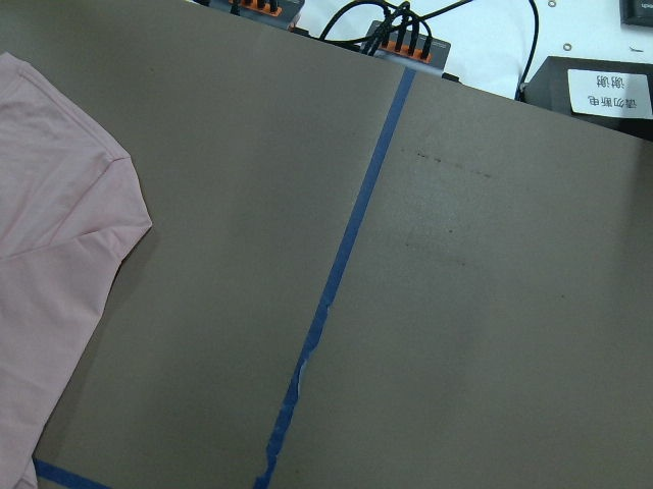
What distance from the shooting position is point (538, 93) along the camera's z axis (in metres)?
0.489

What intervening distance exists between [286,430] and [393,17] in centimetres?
38.5

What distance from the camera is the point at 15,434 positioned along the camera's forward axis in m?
0.331

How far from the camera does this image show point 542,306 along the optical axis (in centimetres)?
37.1

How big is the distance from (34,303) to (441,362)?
31.5 cm

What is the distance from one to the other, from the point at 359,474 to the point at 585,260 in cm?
24.4

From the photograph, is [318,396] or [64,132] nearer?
[318,396]

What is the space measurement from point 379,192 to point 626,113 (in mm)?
267

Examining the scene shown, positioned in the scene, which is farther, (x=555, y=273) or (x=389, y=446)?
(x=555, y=273)

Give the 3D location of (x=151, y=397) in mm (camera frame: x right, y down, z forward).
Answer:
(-129, 114, 346)

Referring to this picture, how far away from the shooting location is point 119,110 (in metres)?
0.407

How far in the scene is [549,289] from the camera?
374mm

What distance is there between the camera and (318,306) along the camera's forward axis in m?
0.367

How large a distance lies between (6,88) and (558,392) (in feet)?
1.705

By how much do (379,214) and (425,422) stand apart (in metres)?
0.164

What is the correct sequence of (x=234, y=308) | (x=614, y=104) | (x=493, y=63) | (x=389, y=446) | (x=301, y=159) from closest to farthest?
(x=389, y=446), (x=234, y=308), (x=301, y=159), (x=614, y=104), (x=493, y=63)

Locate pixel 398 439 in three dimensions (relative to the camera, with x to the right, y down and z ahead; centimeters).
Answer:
(5.1, 14.3, 34.3)

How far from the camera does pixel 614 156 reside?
406mm

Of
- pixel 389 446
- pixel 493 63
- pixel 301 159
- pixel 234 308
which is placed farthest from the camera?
pixel 493 63

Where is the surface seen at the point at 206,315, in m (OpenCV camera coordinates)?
(-0.093, 0.056, 0.363)

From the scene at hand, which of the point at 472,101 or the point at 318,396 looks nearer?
the point at 318,396

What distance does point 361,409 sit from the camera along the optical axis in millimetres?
348

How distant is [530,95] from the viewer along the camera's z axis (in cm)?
50.8
